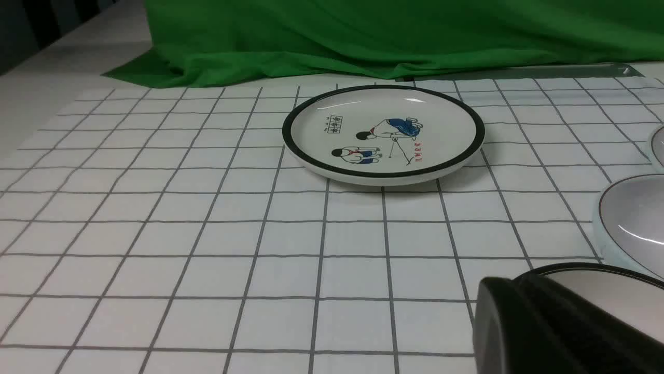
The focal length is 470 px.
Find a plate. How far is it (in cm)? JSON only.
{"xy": [374, 135], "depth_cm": 46.4}
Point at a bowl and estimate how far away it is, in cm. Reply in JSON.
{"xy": [628, 217], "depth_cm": 35.4}
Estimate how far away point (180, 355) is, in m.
0.272
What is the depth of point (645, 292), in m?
0.233
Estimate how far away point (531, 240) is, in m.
0.340
